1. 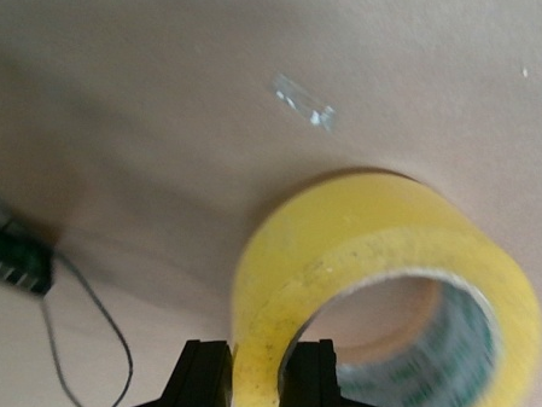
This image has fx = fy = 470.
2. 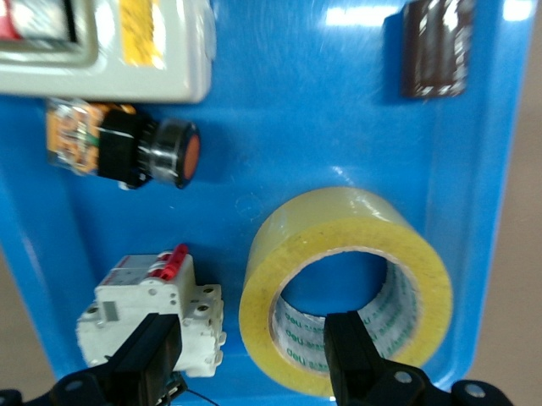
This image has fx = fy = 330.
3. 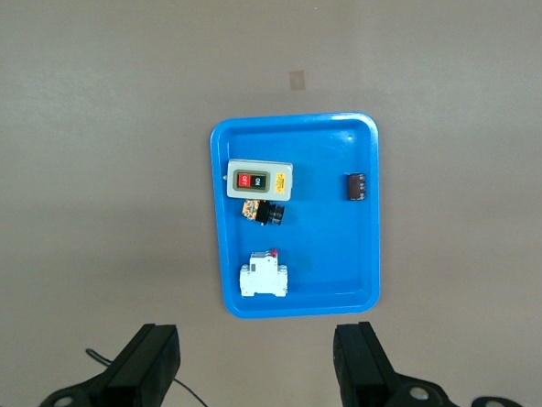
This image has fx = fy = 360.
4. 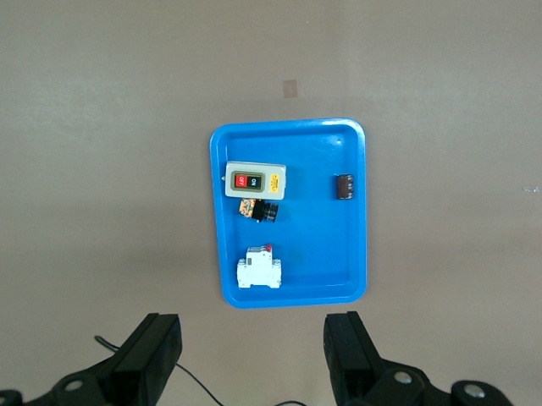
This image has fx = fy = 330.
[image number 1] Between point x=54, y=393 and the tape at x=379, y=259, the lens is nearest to the tape at x=379, y=259.
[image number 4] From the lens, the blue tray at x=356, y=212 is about 58.5 centimetres away.
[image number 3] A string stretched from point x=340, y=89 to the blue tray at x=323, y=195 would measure 17.4 centimetres.
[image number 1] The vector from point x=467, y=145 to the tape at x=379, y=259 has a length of 8.4 centimetres.
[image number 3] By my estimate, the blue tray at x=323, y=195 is 59.7 centimetres from the camera.
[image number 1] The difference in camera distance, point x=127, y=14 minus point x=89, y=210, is -3.3 centimetres.
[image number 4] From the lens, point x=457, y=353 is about 65.7 centimetres away.
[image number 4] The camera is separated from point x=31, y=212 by 60.2 centimetres.
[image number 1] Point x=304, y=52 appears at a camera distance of 17.3 centimetres.
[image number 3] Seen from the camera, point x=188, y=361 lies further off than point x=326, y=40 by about 9.4 centimetres.
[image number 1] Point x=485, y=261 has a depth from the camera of 14.2 centimetres.
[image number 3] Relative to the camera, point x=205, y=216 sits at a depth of 60.7 centimetres.
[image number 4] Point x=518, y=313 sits 64.2 centimetres from the camera.
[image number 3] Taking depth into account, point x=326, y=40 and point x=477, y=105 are 26.8 centimetres apart.
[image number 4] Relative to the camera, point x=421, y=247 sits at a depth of 61.8 centimetres.
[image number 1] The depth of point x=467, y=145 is 19.0 centimetres.
